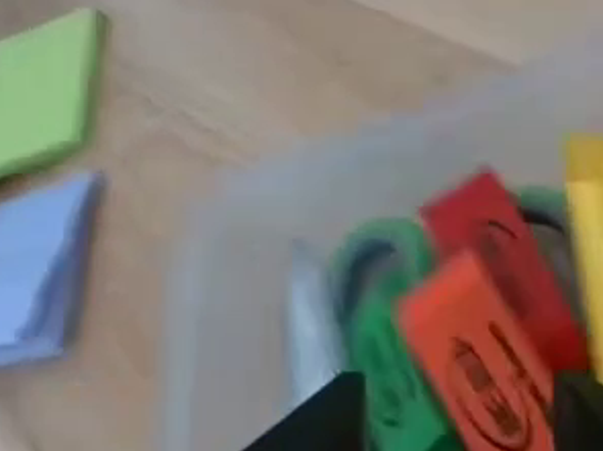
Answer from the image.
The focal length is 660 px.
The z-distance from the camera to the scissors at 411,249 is one hundred fifty-nine millimetres.
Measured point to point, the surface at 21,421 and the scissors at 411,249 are one hundred seventy-one millimetres apart.
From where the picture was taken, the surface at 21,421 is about two hundred fifty-two millimetres away.
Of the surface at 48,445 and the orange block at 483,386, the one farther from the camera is the surface at 48,445.
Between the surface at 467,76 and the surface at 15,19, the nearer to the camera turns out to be the surface at 467,76.
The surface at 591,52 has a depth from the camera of one hundred sixty-eight millimetres.
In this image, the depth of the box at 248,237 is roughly two hundred seventeen millimetres.
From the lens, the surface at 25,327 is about two hundred forty-four millimetres away.
